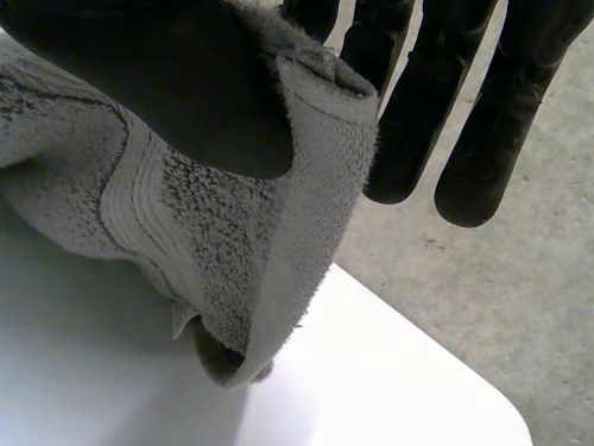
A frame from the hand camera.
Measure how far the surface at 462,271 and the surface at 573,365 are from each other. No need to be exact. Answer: 19 centimeters
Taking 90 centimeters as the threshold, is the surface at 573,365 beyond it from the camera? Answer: no
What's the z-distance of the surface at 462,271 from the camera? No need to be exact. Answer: 62 centimeters
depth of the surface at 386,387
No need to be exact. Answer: 48 centimeters
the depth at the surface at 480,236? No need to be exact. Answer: 61 centimeters
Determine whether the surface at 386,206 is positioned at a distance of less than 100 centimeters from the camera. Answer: yes
